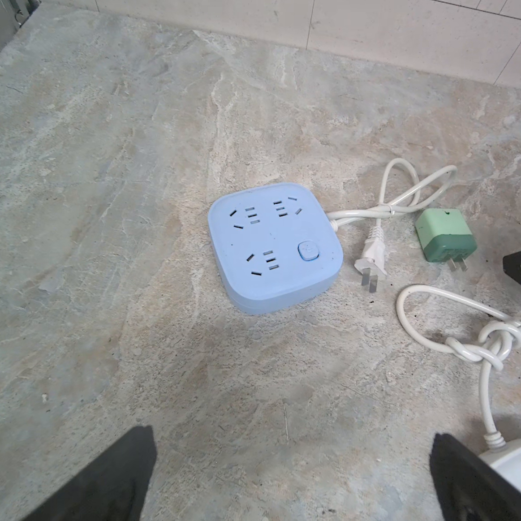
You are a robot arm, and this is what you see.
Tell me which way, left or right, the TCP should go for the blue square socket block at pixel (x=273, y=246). Left, no doubt.
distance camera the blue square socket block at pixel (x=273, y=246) Approximately 23.6 cm.
